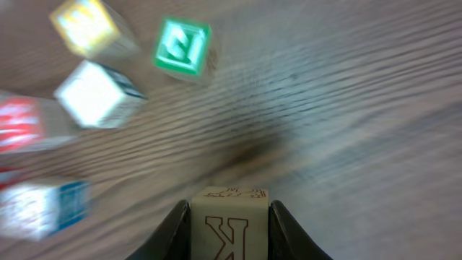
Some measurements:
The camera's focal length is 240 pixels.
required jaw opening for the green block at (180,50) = 28 millimetres
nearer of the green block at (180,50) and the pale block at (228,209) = the pale block
